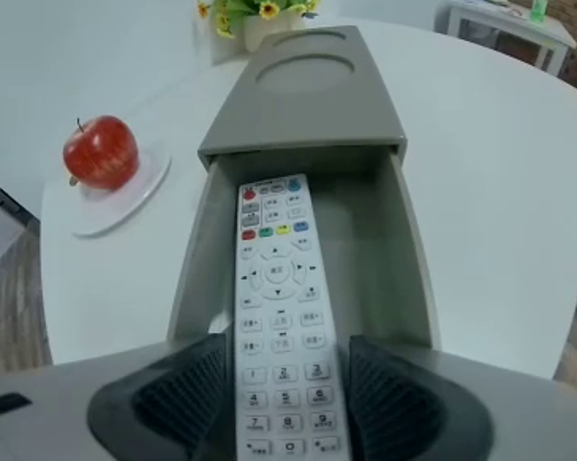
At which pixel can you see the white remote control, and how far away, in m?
x=286, y=343, 0.102 m

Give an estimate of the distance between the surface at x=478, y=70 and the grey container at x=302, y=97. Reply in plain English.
0.353 m or so.

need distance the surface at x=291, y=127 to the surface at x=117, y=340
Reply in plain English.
Straight line: 0.192 m.

